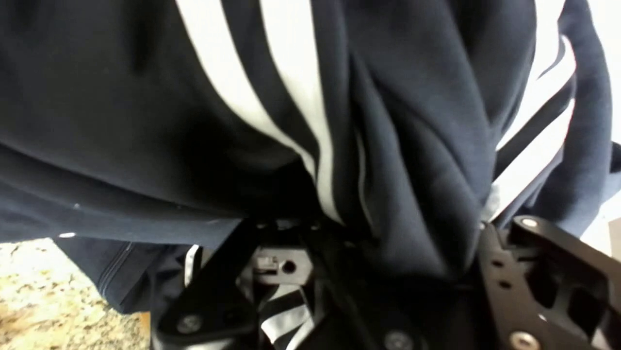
**How much distance separates the camera from the dark blue jacket at [421, 63] in metres?**
approx. 0.085 metres

**At what distance from the camera does the spot at [436, 58] appear in metres?**
approx. 0.085 metres

**Where along the depth axis is the spot at [520, 75], counting from the camera in metres?**
approx. 0.098 metres

**So is the spot at [350, 184] further from the camera than 0.04 metres, would you say?**
yes

**is the spot at [604, 260] further away than 0.043 metres from cam**
yes

**Checking: how far is the spot at [519, 280] from my camera right now in metres?**
approx. 0.090 metres

